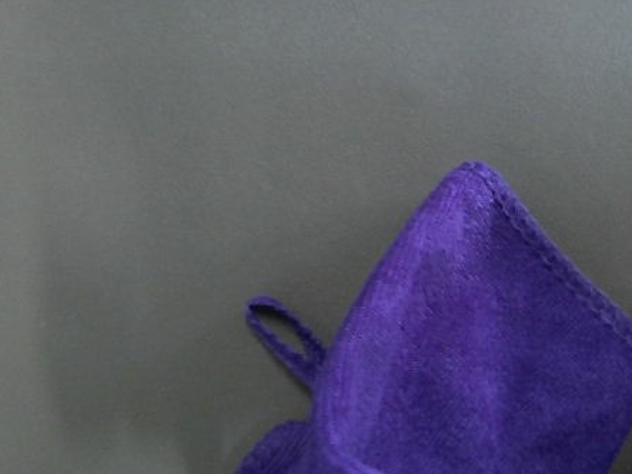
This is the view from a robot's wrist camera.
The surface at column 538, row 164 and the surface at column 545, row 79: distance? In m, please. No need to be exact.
~0.02 meters
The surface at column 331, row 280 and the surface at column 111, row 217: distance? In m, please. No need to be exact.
~0.06 meters
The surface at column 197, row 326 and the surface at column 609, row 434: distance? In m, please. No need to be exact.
~0.11 meters
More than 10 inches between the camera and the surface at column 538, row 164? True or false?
False
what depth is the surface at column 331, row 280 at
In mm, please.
~179 millimeters
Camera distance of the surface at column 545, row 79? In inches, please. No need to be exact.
~7 inches
